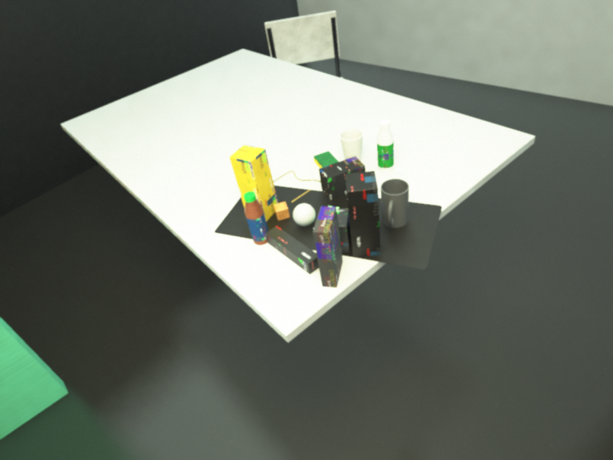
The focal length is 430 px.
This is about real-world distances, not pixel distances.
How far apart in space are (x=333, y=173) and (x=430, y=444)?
98.1cm

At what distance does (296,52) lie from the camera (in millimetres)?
2653

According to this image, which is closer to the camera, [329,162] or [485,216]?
[329,162]

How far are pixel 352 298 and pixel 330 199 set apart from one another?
819 mm

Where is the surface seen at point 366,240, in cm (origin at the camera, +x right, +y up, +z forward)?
(14.8, -2.6, 107.3)

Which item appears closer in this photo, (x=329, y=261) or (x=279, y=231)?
(x=329, y=261)

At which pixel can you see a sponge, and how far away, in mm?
(324,159), 1432 mm

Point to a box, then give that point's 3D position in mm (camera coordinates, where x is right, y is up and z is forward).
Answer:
(336,176), at (88, 155, 1263)

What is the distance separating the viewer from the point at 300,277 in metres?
1.088

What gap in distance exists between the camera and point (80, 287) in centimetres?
231.7

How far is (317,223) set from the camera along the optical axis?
0.954 metres

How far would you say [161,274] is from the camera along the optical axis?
230.6 centimetres

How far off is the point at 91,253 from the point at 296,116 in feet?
5.082

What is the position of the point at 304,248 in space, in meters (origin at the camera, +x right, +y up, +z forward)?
(-0.005, -0.048, 1.106)

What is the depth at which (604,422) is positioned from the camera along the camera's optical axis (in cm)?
145.8

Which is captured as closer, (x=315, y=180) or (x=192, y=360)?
(x=315, y=180)

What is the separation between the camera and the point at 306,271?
1.090m

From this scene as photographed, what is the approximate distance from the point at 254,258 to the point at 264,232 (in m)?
0.075

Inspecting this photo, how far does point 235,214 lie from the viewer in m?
1.319

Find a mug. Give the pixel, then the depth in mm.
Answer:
[395, 203], 1121 mm
